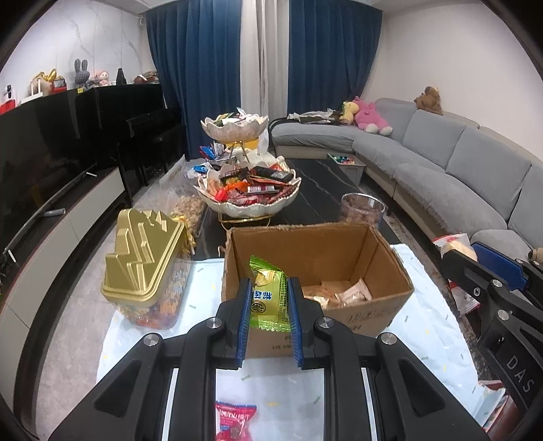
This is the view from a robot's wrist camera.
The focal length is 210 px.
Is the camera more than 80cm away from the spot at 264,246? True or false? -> False.
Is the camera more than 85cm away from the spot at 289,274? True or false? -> False.
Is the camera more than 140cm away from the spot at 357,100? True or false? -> True.
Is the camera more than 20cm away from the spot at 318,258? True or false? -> True.
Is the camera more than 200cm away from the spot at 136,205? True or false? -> False.
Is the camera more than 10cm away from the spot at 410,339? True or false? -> True.
